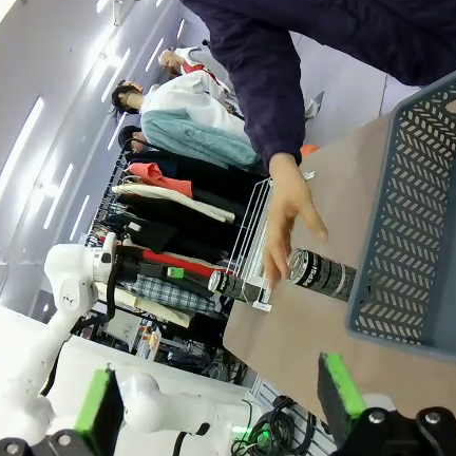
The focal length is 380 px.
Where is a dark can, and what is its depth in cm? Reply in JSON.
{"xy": [315, 271], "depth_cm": 55.9}
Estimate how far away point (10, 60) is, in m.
2.52
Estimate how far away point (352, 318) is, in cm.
40.1
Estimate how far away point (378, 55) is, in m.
0.62
